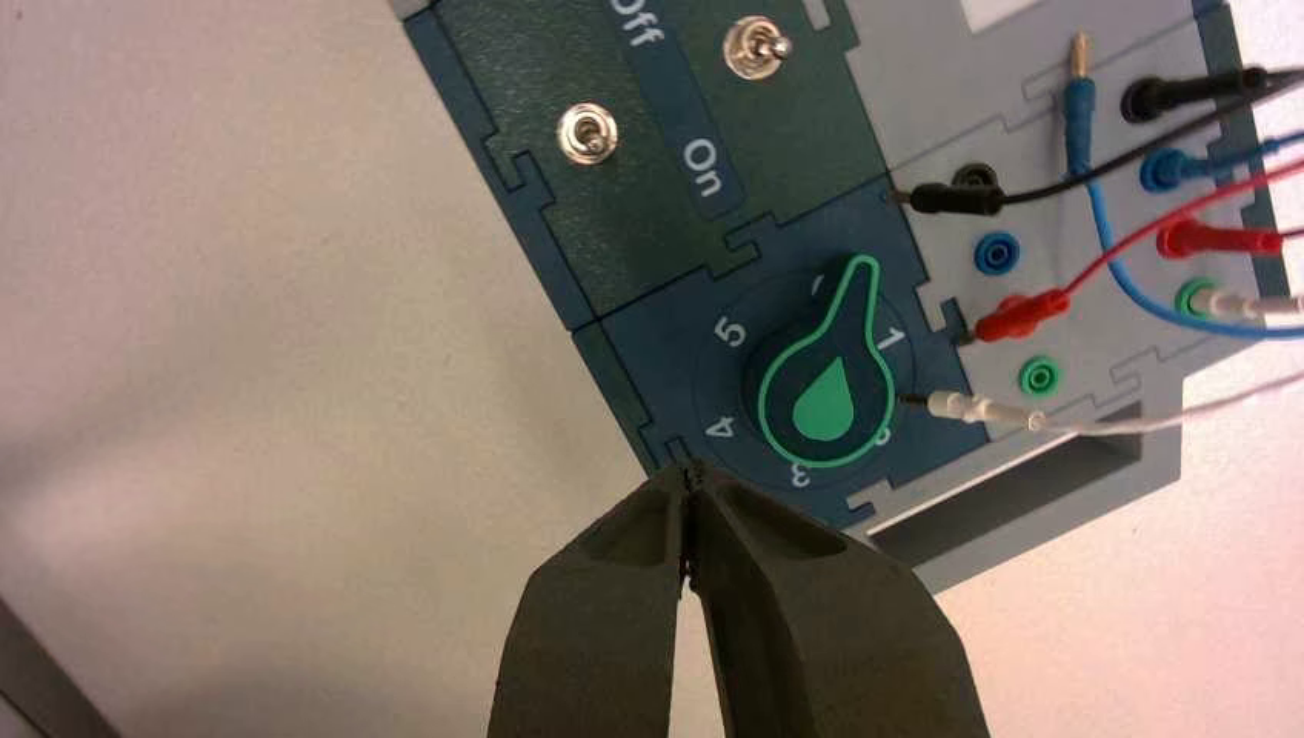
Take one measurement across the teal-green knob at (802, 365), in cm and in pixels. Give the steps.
Physical size ≈ 3.9 cm
Edges: (747, 372), (882, 357)
Size in the image = √((882 − 747)² + (372 − 357)²) = 136 px
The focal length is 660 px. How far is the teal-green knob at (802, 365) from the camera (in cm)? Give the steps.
Depth = focal length × physical size / size in the image = 660 × 3.9 / 136 = 18.9 cm
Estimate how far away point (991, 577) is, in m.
0.33
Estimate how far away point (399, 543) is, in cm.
31.3
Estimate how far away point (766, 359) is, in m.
0.20
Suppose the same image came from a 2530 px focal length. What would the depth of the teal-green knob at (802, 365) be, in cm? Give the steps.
Depth = focal length × physical size / size in the image = 2530 × 3.9 / 136 = 72.6 cm
